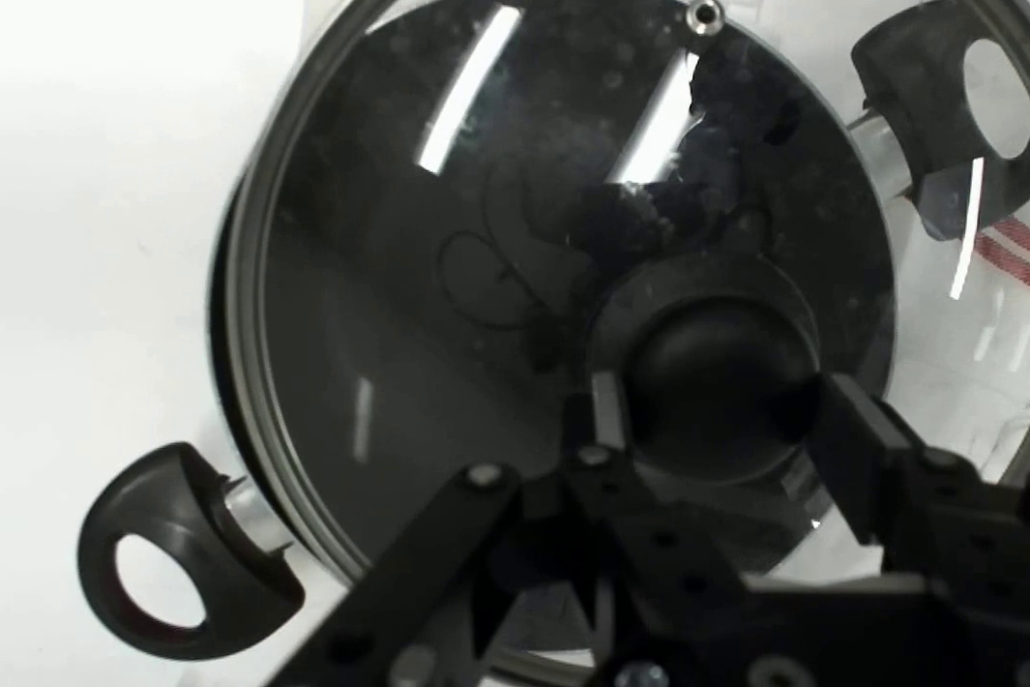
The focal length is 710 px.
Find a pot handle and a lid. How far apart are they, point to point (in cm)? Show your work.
Pot handle: at (158, 504), depth ~ 25.3 cm
Lid: at (588, 180), depth ~ 20.7 cm
Gap in the image plane ~ 18.6 cm
Depth gap = 25.3 - 20.7 = 4.6 cm
Total distance = sqrt(gap in the image plane**2 + depth gap**2) = sqrt(18.6**2 + 4.6**2) = 19.2 cm
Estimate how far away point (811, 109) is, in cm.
19.9
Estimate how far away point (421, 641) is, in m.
0.085
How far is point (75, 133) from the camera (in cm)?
31.4
